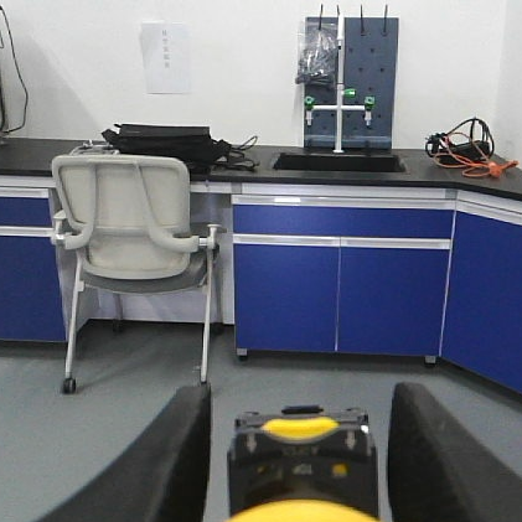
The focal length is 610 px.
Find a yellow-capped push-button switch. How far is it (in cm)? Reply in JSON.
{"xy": [305, 428], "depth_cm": 11.1}
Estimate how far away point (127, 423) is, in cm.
203.1
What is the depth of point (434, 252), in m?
2.21
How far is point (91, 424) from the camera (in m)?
2.02
